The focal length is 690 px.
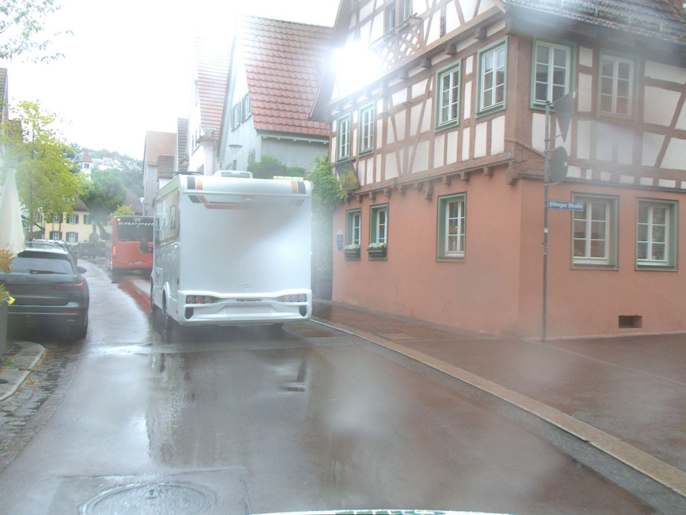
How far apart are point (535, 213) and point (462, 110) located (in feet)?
9.11

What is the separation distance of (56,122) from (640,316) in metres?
19.9

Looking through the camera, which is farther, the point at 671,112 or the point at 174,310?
the point at 671,112

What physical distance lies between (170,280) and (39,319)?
7.72ft

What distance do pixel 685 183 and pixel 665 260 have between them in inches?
60.8

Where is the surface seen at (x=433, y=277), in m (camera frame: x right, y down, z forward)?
(1.93, 0.40, 14.76)

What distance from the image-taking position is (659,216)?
13.7 m

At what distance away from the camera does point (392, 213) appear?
16727 mm

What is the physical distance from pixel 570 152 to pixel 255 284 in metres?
6.06

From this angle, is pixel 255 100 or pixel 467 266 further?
pixel 255 100

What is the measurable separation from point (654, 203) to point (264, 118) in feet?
57.1

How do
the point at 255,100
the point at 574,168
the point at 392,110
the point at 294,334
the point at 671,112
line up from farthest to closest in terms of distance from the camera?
1. the point at 255,100
2. the point at 392,110
3. the point at 671,112
4. the point at 574,168
5. the point at 294,334

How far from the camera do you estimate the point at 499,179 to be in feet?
41.6

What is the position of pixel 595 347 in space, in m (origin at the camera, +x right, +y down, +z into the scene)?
(4.01, 1.36, 10.93)

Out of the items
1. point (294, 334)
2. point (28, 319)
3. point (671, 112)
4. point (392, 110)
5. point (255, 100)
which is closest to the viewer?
point (28, 319)

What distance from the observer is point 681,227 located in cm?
1336

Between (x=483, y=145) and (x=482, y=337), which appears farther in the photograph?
(x=483, y=145)

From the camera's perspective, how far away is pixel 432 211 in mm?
14851

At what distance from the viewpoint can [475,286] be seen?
13.3 meters

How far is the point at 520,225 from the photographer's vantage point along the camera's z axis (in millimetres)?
12051

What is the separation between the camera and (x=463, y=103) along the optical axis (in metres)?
13.7

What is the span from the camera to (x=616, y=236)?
42.0ft

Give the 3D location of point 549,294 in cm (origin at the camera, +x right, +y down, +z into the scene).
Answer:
(364, 62, 1211)
